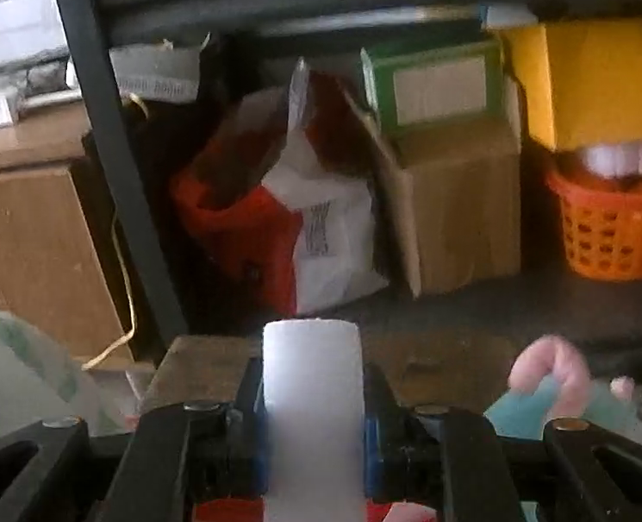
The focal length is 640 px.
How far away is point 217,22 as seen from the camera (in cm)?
47.2

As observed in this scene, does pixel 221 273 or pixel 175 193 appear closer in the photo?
pixel 175 193

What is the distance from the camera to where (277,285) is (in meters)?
0.69

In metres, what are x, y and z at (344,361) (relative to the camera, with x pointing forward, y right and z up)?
(0.107, 0.004, -0.017)

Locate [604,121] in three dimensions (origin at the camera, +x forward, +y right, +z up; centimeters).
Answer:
(51.9, 25.1, 12.1)

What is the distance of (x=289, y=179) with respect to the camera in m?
0.60

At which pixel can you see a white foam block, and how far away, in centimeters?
[311, 405], 10.3 centimeters

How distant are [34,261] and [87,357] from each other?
0.13m

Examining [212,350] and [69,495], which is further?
[212,350]

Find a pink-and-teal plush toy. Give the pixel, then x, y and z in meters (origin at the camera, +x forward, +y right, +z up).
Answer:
(551, 380), at (0.197, 0.075, -0.039)

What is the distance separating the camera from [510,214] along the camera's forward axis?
2.126 ft

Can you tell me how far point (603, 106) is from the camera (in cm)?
51.3

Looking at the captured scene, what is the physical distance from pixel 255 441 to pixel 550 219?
64.8cm

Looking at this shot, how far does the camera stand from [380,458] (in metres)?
0.09

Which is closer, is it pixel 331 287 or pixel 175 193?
pixel 175 193

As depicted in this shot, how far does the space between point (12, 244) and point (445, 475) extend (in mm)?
645

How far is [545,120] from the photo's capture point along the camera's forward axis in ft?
1.76

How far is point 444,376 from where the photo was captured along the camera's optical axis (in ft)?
1.43

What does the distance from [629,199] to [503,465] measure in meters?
0.60
